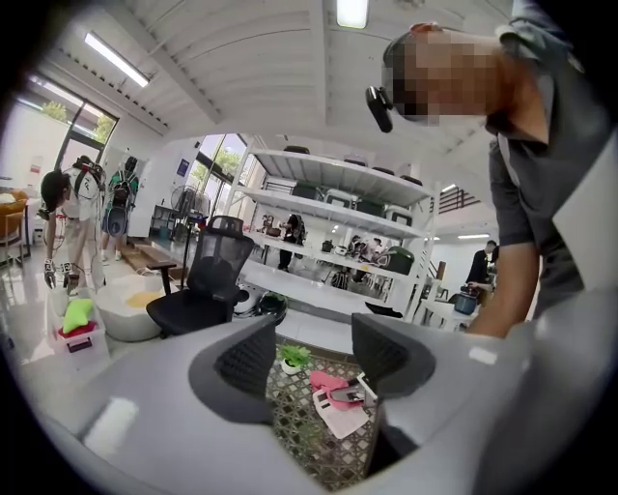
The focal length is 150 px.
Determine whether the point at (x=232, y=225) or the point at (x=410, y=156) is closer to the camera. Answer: It's the point at (x=232, y=225).
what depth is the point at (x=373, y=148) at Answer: 5.8 ft from the camera.
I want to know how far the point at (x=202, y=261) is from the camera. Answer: About 3.5 ft.
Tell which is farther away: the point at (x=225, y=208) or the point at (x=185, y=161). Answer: The farther one is the point at (x=185, y=161).
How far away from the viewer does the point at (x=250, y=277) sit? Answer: 4.2 ft from the camera.
